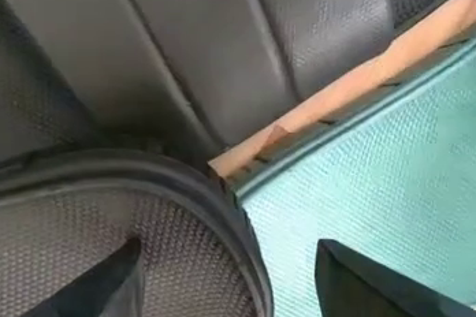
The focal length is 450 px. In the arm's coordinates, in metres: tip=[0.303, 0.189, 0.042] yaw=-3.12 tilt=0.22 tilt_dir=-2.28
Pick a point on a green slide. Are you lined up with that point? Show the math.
Green slide: at (461, 181)
Where the gripper would land: (227, 247)
Gap right in the image ~ 0.102 m
Gap up in the image ~ 0.008 m
Image right, in the arm's axes = (cos(yaw), sin(yaw)) = (cos(-3.12), sin(-3.12)) = (-1.000, -0.022)
Image up, in the arm's axes = (-sin(yaw), cos(yaw)) = (0.022, -1.000)
Move = gap right * image right + gap up * image up = 0.102 * (-1.000, -0.022) + 0.008 * (0.022, -1.000) = (-0.102, -0.010) m
Goal = tip + move = (0.303, 0.189) + (-0.102, -0.010) = (0.201, 0.179) m
Length of the move = sqrt((-0.102)**2 + (-0.010)**2) = 0.102 m
Lined up (within 0.02 m)? 0.102 >= 0.02, so no
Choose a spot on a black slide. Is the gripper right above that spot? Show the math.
Black slide: at (111, 201)
Where the gripper would land: (227, 247)
Gap right in the image ~ -0.030 m
Gap up in the image ~ 0.013 m
Image right, in the arm's axes = (cos(yaw), sin(yaw)) = (cos(-3.12), sin(-3.12)) = (-1.000, -0.022)
Image up, in the arm's axes = (-sin(yaw), cos(yaw)) = (0.022, -1.000)
Move = gap right * image right + gap up * image up = -0.030 * (-1.000, -0.022) + 0.013 * (0.022, -1.000) = (0.030, -0.012) m
Goal = tip + move = (0.303, 0.189) + (0.030, -0.012) = (0.333, 0.177) m
Length of the move = sqrt(0.030**2 + (-0.012)**2) = 0.032 m
Lined up (within 0.02 m)? 0.032 >= 0.02, so no
